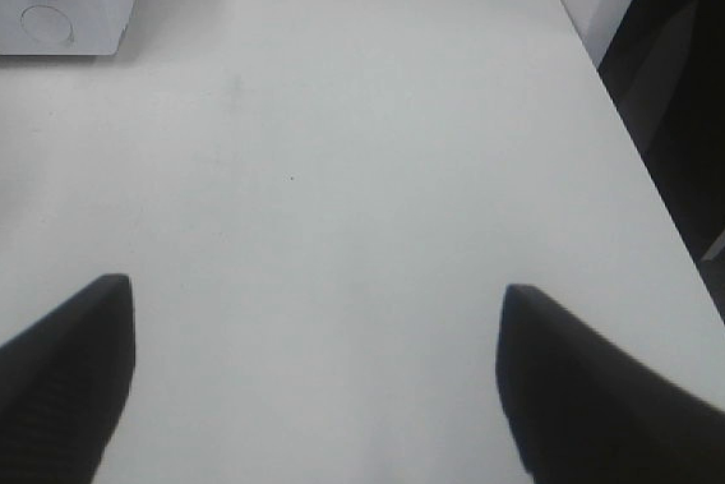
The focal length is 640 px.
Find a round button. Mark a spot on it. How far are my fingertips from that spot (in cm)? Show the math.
Where the fingertips would meet: pixel (324, 324), depth ~ 12.0 cm
Round button: pixel (46, 24), depth ~ 47.3 cm
Ahead = object depth - fingertip depth = 47.3 - 12.0 = 35.3 cm
Right of the fingertips ~ -20.4 cm
Down from the fingertips ~ -12.9 cm
Distance = sqrt(ahead**2 + right**2 + down**2) = sqrt(35.3**2 + (-20.4)**2 + (-12.9)**2) = 42.8 cm
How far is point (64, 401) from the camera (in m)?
0.087
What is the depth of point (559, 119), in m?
0.499
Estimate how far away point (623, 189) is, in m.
0.455
